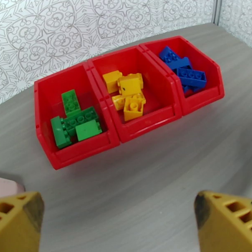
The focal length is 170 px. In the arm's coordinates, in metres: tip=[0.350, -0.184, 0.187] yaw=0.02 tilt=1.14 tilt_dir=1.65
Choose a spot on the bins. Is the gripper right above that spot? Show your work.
Bins: at (149, 124)
Spot straight below the gripper: (128, 223)
Error right in the picture ~ 0.040 m
Error up in the picture ~ 0.154 m
Picture right, in the arm's axes = (cos(yaw), sin(yaw)) = (cos(0.02), sin(0.02)) = (1.000, 0.020)
Picture up, in the arm's axes = (-sin(yaw), cos(yaw)) = (-0.020, 1.000)
Move = error right * picture right + error up * picture up = 0.040 * (1.000, 0.020) + 0.154 * (-0.020, 1.000) = (0.037, 0.155) m
Target = tip + move = (0.350, -0.184) + (0.037, 0.155) = (0.387, -0.029) m
Distance to move = sqrt(0.037**2 + 0.155**2) = 0.159 m
Lined up (within 0.02 m)? 0.159 >= 0.02, so no
